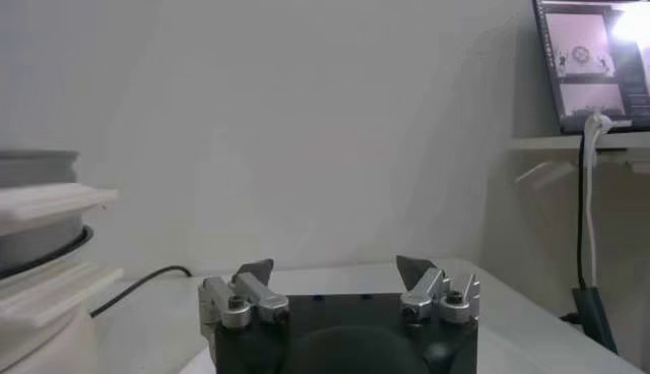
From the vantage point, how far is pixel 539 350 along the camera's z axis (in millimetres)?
356

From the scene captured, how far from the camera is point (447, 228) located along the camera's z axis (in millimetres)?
664

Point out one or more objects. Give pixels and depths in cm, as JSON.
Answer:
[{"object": "steamer", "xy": [36, 239], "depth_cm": 22.0}]

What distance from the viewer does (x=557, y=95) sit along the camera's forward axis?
1.889 feet

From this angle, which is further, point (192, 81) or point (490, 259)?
point (490, 259)

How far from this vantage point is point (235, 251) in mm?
600

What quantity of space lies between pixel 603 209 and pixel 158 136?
80.3 centimetres

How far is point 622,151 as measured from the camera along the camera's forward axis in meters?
0.510

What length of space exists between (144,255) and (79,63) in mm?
327

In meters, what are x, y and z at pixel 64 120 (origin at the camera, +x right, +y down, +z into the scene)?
(-0.427, -0.114, 0.539)

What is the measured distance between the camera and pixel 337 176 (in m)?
0.615

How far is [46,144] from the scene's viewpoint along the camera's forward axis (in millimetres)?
542

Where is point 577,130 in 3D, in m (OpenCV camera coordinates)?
(0.421, -0.102, 0.566)

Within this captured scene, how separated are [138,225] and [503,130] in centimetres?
69.7

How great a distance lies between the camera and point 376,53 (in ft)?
1.971

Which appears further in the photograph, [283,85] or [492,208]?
[492,208]

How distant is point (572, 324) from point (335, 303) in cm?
46.0

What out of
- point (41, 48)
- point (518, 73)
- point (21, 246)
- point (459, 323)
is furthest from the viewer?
point (518, 73)
